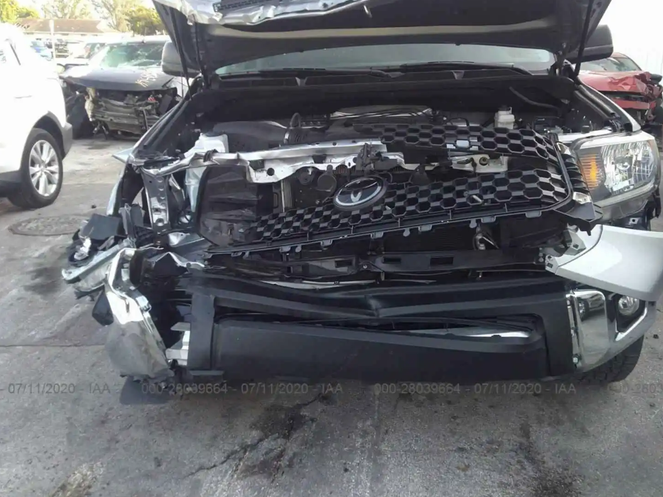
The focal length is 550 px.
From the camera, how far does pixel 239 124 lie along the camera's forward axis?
2857 millimetres

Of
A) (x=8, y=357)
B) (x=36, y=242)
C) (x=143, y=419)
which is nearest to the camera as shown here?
(x=143, y=419)

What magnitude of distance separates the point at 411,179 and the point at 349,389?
3.75 feet

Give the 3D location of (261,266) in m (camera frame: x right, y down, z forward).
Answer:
(-0.27, 0.07, 2.19)

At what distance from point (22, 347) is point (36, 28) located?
46671 millimetres

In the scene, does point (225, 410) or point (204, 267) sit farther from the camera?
point (225, 410)

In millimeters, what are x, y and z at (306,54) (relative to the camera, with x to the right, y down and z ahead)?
(-139, -1093, 3060)

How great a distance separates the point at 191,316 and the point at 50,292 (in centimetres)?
240

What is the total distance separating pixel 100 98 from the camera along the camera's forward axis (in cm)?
925

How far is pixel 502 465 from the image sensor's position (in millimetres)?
2230

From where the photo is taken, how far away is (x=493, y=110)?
2.94 metres

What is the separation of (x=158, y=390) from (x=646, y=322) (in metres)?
1.97

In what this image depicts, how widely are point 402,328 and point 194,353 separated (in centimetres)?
76

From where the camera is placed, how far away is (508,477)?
7.11 feet

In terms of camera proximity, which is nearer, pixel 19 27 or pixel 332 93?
pixel 332 93

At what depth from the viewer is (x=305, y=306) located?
2.03 metres

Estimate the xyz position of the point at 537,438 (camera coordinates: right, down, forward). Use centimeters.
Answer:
(89, 82, 236)

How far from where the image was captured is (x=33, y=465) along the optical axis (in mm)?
2377

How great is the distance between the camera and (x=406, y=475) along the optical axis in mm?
2208

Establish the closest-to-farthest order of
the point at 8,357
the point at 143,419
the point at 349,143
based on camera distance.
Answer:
the point at 349,143, the point at 143,419, the point at 8,357

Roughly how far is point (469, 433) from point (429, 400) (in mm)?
286

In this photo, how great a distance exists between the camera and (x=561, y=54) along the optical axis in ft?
9.54

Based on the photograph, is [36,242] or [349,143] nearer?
[349,143]
